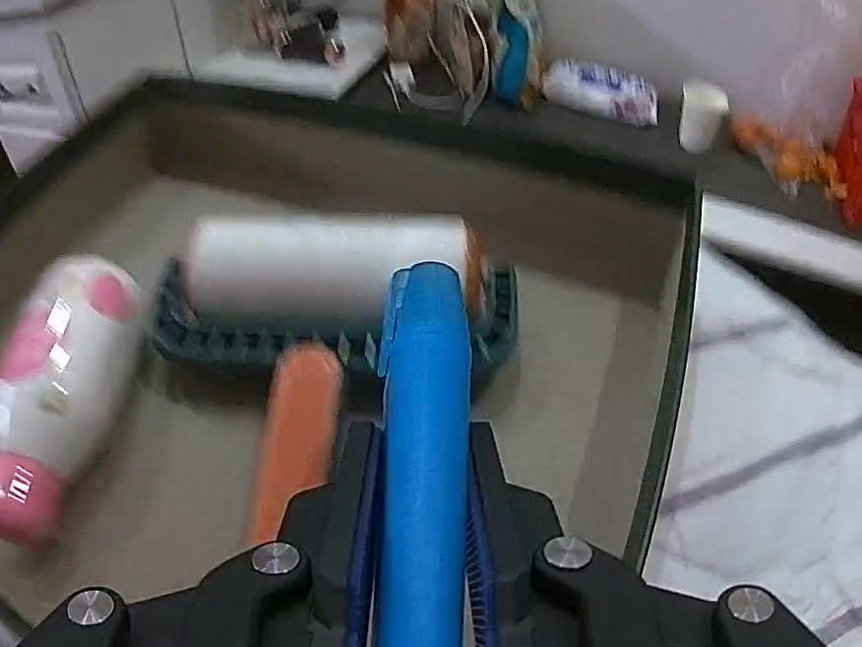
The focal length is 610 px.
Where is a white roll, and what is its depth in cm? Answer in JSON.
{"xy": [327, 262], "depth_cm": 20.1}
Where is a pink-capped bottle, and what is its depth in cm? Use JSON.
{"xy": [58, 385], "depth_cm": 16.9}
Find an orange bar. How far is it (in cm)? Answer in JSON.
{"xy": [292, 443], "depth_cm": 17.2}
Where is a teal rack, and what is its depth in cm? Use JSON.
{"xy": [495, 351], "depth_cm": 19.6}
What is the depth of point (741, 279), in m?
0.25
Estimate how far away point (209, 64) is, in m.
1.02
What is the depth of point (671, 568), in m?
0.16
